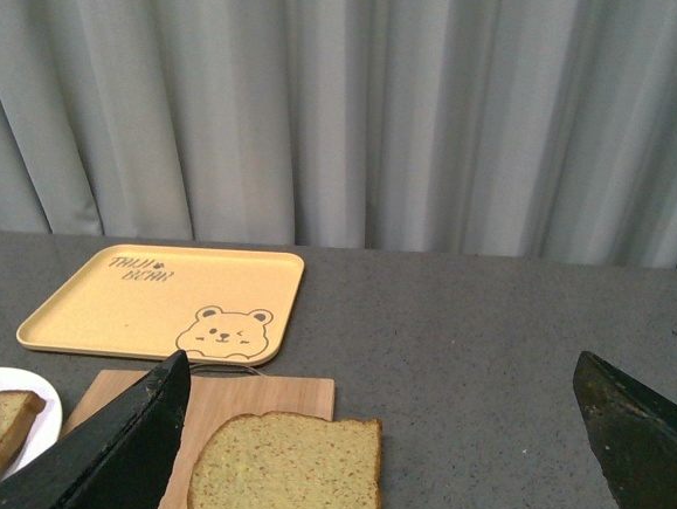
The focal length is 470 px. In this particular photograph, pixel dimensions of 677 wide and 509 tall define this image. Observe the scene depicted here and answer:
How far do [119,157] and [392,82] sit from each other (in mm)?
397

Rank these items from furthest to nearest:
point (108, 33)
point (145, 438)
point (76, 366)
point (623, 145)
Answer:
1. point (623, 145)
2. point (108, 33)
3. point (76, 366)
4. point (145, 438)

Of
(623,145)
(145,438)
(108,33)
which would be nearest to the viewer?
(145,438)

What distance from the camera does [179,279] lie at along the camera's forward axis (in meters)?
0.647

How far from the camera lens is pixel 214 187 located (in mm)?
695

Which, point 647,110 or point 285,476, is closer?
point 285,476

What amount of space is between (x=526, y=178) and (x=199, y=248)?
0.490 metres

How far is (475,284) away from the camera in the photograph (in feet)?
2.114

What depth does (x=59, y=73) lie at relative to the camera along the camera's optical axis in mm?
641

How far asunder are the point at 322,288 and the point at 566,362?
1.011 ft

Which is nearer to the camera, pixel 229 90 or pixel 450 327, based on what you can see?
pixel 450 327

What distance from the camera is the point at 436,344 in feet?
1.744

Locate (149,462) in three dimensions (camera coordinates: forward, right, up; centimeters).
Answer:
(8.1, -3.3, -3.7)

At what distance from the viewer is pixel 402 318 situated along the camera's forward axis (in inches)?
22.61

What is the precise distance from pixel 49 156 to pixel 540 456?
73.3cm

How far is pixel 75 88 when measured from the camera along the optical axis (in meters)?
0.646

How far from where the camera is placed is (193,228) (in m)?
0.750

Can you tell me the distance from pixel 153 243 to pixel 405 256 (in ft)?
1.293

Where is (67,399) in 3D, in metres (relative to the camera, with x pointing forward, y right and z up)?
(0.459, -0.272, -0.145)

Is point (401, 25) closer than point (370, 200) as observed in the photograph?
Yes

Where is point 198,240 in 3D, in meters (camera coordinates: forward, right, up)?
(0.756, -0.229, 0.023)

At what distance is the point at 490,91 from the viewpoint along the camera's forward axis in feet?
2.045

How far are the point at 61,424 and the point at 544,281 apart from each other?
0.598 metres
